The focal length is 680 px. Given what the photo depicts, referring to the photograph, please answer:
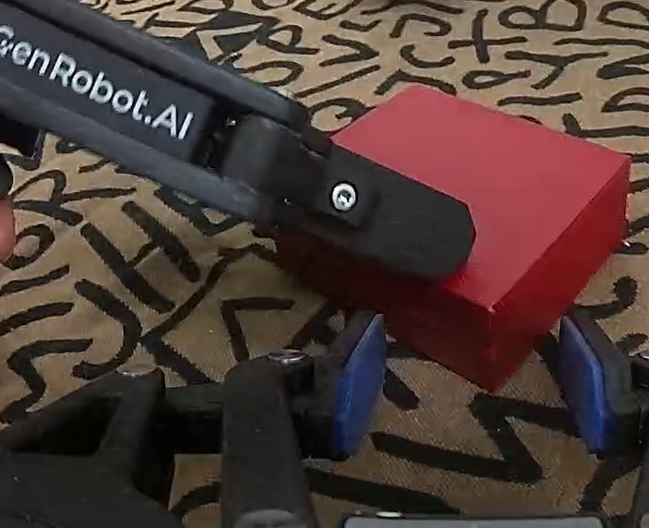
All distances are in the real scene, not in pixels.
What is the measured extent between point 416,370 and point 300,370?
0.272 feet

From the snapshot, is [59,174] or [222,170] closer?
[222,170]

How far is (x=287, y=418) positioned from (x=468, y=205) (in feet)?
0.275

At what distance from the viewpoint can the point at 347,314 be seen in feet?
0.651

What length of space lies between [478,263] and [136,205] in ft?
0.500

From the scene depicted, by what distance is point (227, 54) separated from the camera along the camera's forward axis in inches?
13.11

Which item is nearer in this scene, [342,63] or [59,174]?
[59,174]

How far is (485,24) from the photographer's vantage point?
0.316 m

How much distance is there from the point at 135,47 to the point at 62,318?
14.2 centimetres

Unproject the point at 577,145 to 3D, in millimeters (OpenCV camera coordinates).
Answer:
(62, -29, 160)

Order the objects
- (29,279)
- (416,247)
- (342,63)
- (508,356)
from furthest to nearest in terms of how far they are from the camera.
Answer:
(342,63)
(29,279)
(508,356)
(416,247)

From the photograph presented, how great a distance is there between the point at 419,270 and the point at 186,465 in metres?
0.072

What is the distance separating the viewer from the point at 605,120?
24.4 centimetres

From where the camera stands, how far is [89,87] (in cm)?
10.4

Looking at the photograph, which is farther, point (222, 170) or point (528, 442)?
point (528, 442)

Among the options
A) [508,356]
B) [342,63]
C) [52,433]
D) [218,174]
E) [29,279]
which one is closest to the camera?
[52,433]

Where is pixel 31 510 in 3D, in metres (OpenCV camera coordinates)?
(-0.031, 0.026, 0.064)

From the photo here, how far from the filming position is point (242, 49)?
335 mm

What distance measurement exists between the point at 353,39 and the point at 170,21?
12.0 cm

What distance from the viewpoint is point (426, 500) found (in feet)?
0.496

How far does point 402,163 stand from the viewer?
171 mm

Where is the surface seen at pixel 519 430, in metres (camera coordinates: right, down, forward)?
(0.045, 0.041, 0.159)

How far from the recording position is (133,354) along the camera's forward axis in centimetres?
20.3
